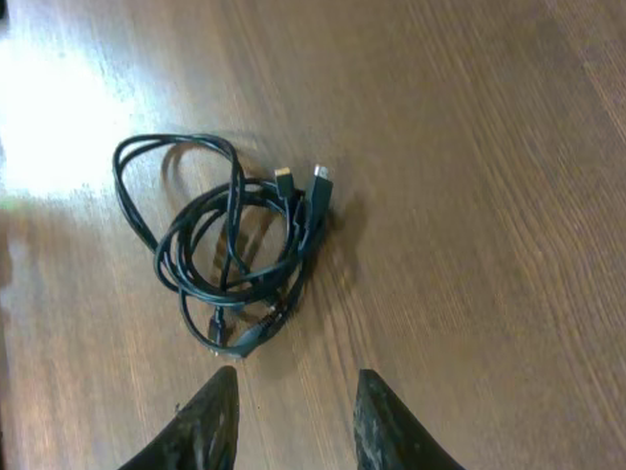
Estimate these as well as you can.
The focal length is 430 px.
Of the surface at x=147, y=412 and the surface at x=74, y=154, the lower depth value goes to the surface at x=147, y=412.
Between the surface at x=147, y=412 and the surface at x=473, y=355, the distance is 27.2 cm.
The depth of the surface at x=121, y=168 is 41.7 cm.
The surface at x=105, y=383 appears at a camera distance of 37.6 cm.
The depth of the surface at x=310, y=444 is 33.4 cm.
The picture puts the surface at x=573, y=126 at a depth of 34.7 cm.
